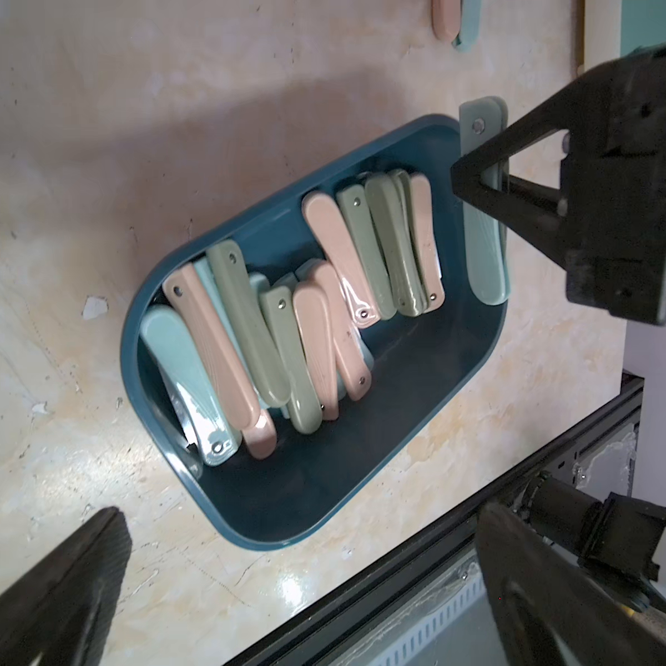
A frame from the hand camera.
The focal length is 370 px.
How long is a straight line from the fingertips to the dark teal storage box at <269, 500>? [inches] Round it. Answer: Roughly 5 inches.
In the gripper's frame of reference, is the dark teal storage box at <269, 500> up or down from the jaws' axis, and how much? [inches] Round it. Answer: Down by 4 inches.
